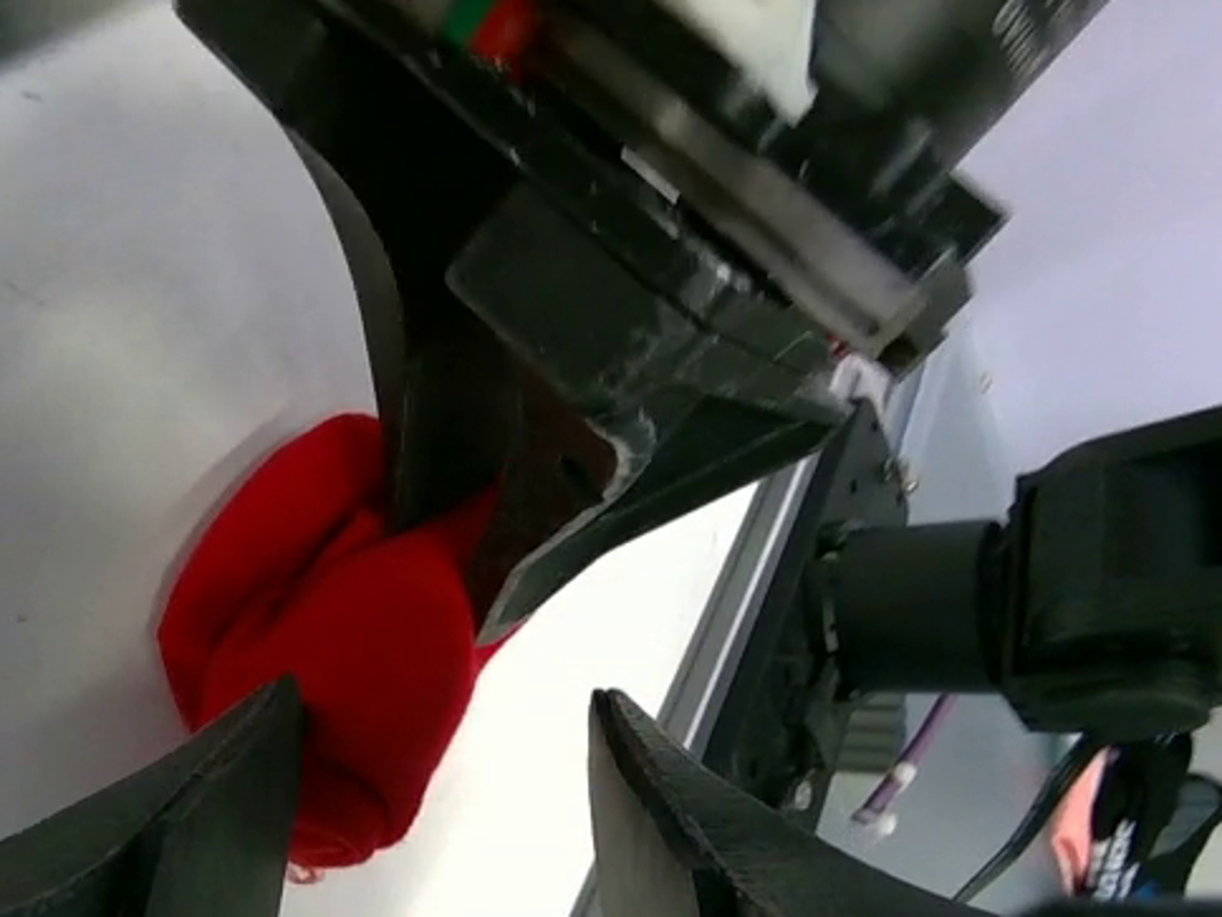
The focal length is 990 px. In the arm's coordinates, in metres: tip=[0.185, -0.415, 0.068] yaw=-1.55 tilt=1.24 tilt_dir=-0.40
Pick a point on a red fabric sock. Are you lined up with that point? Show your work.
Red fabric sock: at (301, 589)
Going straight down, the gripper lands at: (373, 708)
Gap right in the picture ≈ 0.003 m
Gap up in the picture ≈ 0.022 m
Picture right, in the arm's axes = (cos(yaw), sin(yaw)) = (cos(-1.55), sin(-1.55)) = (0.021, -1.000)
Picture up, in the arm's axes = (-sin(yaw), cos(yaw)) = (1.000, 0.021)
Move = gap right × picture right + gap up × picture up = 0.003 × (0.021, -1.000) + 0.022 × (1.000, 0.021) = (0.022, -0.003) m
Target = tip + move = (0.185, -0.415) + (0.022, -0.003) = (0.207, -0.418) m
Distance to move = √(0.022² + (-0.003)²) = 0.022 m
Lined up (within 0.02 m)? 0.022 ≥ 0.02, so no
